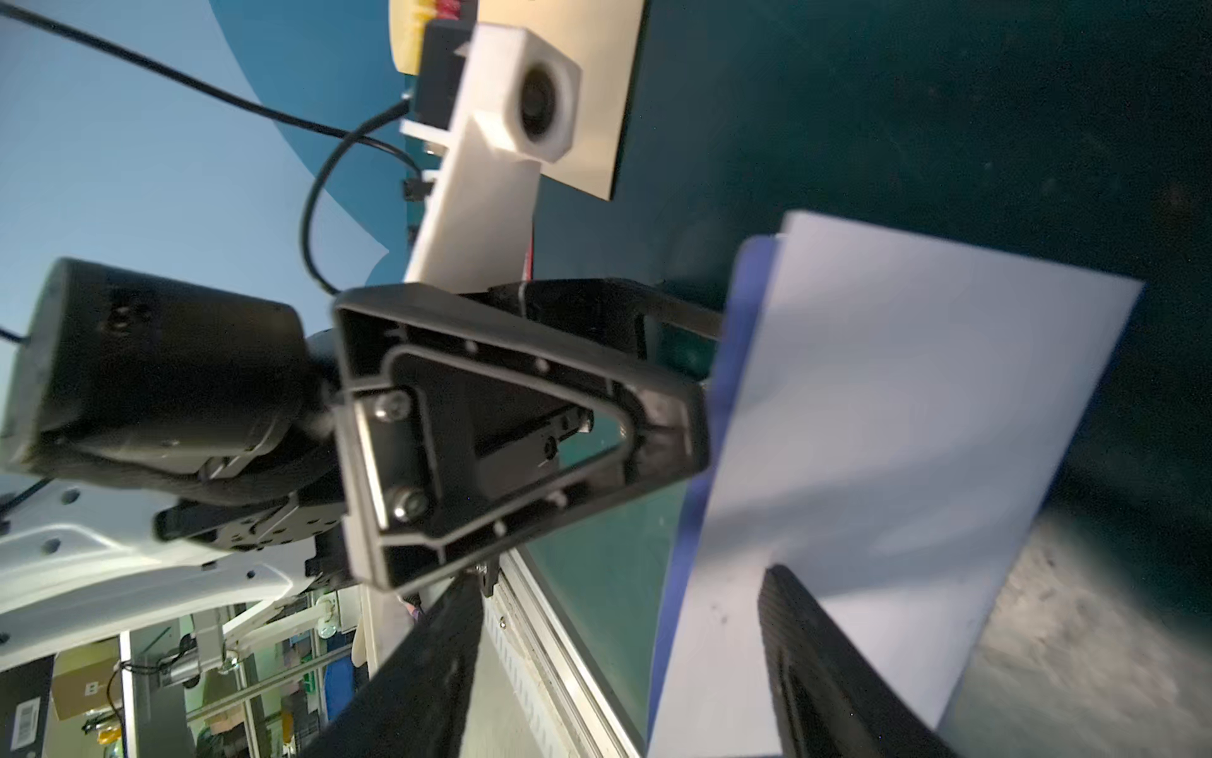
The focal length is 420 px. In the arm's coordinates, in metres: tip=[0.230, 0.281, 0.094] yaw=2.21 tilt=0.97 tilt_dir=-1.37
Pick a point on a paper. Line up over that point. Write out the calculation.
Paper: pixel (936, 451)
Spot straight below the gripper: (608, 599)
Gap right in the image ≈ 0.042 m
Gap up in the image ≈ 0.031 m
Image right, in the arm's axes = (cos(yaw), sin(yaw)) = (cos(2.21), sin(2.21)) = (-0.597, 0.803)
Image up, in the arm's axes = (-sin(yaw), cos(yaw)) = (-0.803, -0.597)
Move = gap right · image right + gap up · image up = 0.042 · (-0.597, 0.803) + 0.031 · (-0.803, -0.597) = (-0.050, 0.015) m
Target = tip + move = (0.230, 0.281) + (-0.050, 0.015) = (0.180, 0.296) m
Distance to move = √((-0.050)² + 0.015²) = 0.052 m
Already lined up (within 0.02 m)? 0.052 ≥ 0.02, so no
